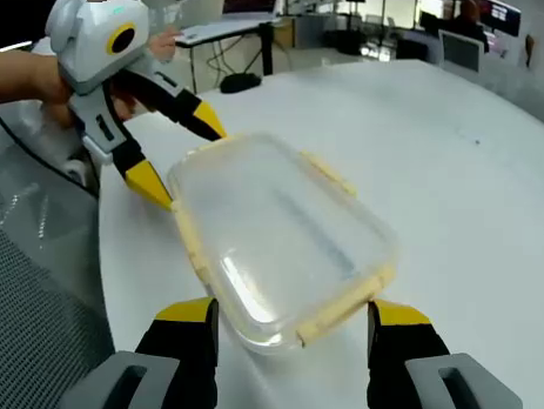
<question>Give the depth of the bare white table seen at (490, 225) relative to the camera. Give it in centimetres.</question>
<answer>About 20.7 cm from the camera.</answer>
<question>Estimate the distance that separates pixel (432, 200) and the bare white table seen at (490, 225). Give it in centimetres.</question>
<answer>About 8.4 cm, straight-line.</answer>
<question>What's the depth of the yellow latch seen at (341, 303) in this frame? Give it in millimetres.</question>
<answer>I'd say 111 mm.</answer>
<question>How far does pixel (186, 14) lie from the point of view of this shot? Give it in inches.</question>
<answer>I'd say 154.4 in.</answer>
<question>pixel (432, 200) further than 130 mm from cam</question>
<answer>yes</answer>
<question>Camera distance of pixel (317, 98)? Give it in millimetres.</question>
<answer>It's about 460 mm away.</answer>
